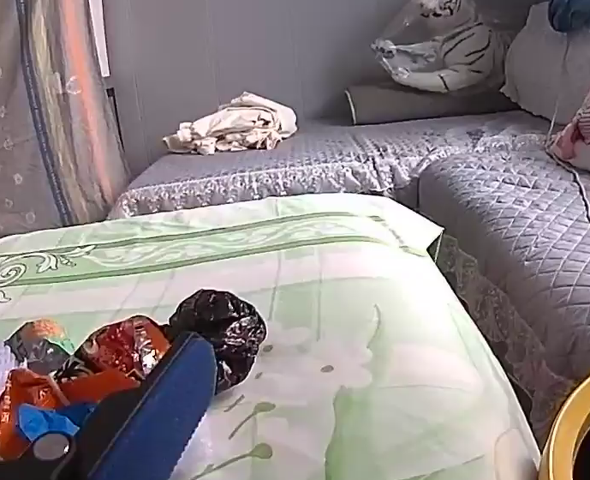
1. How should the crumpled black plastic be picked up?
Pinch it gently from above
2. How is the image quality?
The scene is fairly bright, but the image looks a little soft.
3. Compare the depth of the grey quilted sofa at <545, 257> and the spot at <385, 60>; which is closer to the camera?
The grey quilted sofa at <545, 257>.
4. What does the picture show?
A table with a pale green and white cloth holds crumpled wrappers and plastic beside a blue and black gripper part, with grey quilted seating behind it.
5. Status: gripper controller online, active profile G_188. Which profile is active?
G_188
